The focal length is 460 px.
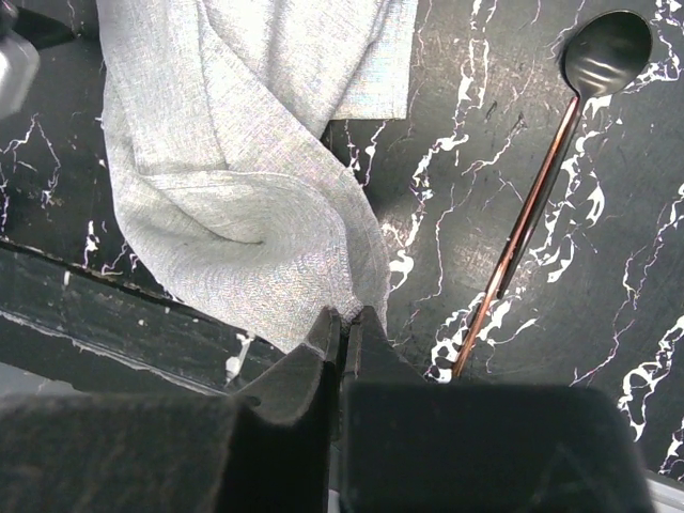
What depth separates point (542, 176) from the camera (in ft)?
1.072

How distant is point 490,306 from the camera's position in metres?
0.362

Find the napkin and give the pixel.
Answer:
(239, 214)

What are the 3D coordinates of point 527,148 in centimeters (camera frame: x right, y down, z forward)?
(13.3, -7.8, 32.3)

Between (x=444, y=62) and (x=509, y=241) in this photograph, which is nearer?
(x=444, y=62)

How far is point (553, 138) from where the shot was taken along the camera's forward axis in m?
0.318

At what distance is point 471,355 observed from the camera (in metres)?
0.377

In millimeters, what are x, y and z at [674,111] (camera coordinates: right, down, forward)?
(226, -99, 298)

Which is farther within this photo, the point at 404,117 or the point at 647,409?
the point at 647,409

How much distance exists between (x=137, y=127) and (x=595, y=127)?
309 mm

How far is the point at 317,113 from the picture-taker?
327 mm

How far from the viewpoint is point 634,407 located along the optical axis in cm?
36.5

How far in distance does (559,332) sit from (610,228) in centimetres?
9.1

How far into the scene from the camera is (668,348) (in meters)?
0.346

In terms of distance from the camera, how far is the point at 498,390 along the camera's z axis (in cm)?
3.3

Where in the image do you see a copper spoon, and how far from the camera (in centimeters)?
(529, 214), 33.6 centimeters

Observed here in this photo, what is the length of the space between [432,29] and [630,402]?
0.331 metres

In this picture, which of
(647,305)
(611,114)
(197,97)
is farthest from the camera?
(647,305)

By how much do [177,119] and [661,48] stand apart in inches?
12.35
